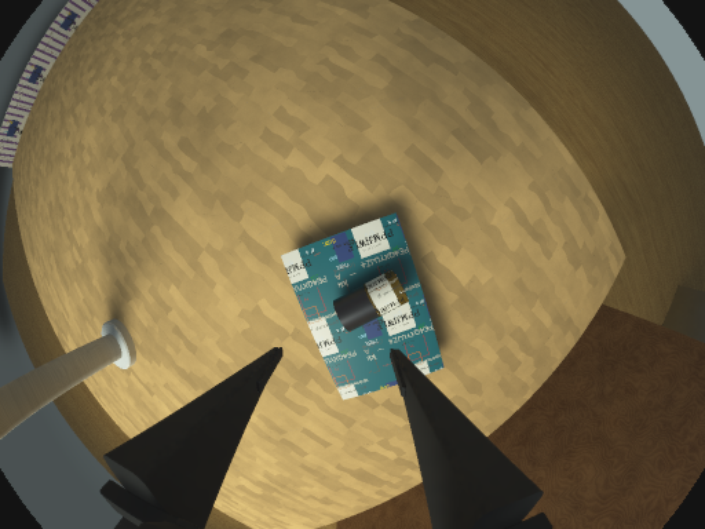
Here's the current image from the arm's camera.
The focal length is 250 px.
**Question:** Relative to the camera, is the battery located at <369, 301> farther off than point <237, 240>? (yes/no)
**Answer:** No.

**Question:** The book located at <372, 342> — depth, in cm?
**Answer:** Maybe 25.0 cm.

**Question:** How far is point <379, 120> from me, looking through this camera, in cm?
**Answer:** Approximately 25.0 cm.

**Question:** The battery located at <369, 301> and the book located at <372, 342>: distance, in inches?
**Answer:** My estimate is 2.4 in.

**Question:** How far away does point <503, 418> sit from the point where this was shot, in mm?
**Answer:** Around 290 mm.

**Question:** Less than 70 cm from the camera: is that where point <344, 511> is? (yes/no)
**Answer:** Yes.

